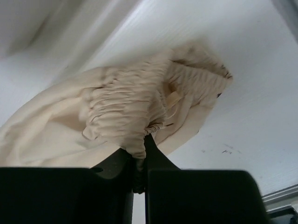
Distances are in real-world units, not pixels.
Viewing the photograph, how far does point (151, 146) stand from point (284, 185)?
31.4 cm

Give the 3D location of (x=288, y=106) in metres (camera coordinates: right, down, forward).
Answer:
(0.180, -0.011, 0.231)

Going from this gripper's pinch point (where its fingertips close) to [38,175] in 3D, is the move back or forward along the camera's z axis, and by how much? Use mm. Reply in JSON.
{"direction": "back", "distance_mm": 117}

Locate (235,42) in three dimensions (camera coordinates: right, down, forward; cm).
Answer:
(9.7, -8.1, 20.3)

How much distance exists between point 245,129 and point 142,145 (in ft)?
0.675

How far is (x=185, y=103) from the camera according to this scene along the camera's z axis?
22.5 cm

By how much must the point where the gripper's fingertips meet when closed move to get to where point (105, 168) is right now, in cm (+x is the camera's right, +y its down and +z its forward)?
(-1.2, 0.6, -7.4)

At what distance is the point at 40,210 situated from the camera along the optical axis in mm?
29

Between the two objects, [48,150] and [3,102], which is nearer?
[48,150]

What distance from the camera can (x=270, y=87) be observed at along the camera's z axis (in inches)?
8.75

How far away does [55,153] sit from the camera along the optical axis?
225mm

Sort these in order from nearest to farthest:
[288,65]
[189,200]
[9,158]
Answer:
[189,200] < [288,65] < [9,158]

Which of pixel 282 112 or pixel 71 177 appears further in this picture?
pixel 282 112

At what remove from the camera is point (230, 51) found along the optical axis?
208 millimetres

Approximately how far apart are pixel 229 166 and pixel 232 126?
3.21 inches

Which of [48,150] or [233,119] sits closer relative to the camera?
[48,150]

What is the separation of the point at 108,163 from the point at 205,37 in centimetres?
18.2

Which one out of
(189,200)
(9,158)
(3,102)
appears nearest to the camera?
(189,200)

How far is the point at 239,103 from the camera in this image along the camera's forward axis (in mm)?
240

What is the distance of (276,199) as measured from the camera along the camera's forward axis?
32.7 centimetres

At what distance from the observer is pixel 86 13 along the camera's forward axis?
21.0cm

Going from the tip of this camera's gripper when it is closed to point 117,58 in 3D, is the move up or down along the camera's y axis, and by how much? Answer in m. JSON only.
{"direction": "up", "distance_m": 0.089}

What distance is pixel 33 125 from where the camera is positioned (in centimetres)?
22.1

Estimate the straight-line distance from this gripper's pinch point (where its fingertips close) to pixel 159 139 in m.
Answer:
0.096

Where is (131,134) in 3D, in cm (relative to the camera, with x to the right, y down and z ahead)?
(-1.2, 1.3, 12.1)

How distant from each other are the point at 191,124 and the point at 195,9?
139 mm

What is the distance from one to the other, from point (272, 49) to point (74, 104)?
23.1 centimetres
